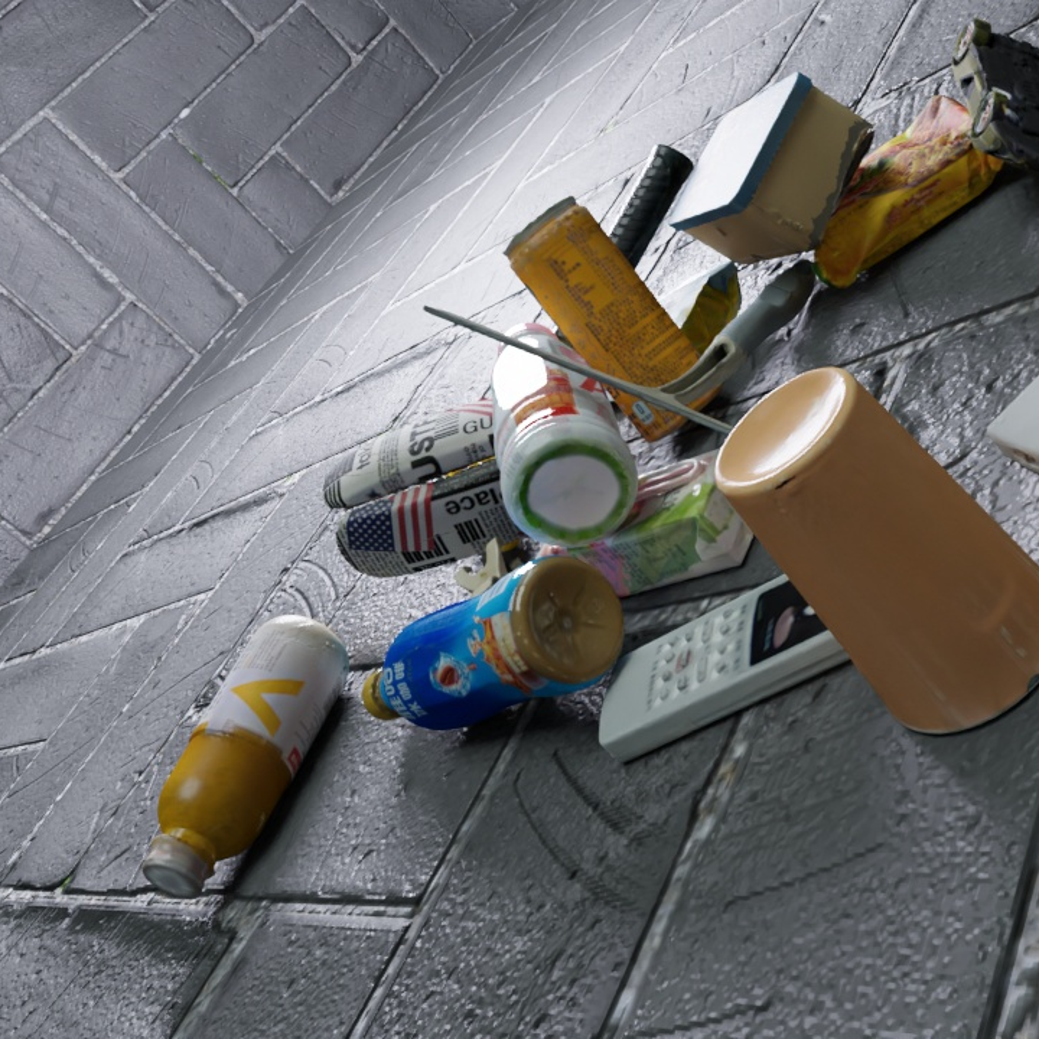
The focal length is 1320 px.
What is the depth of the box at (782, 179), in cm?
80.3
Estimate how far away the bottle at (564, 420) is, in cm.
72.4
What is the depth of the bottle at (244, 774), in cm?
82.7
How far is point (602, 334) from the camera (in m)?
0.759
